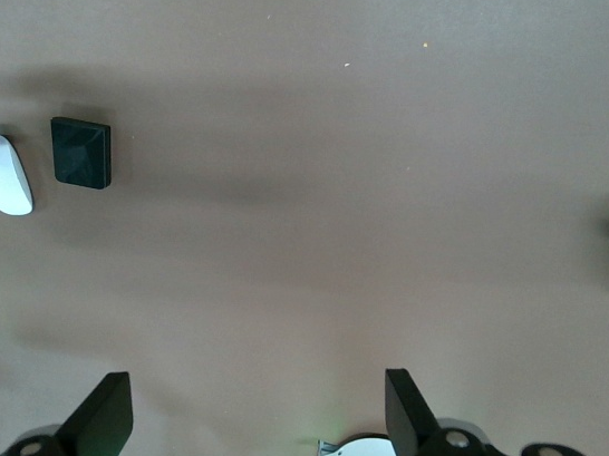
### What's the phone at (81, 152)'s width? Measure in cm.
7.6 cm

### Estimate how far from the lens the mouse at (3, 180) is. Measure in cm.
56.7 cm

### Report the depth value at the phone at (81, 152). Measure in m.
0.540 m

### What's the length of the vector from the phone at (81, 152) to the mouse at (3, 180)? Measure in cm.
12.5 cm

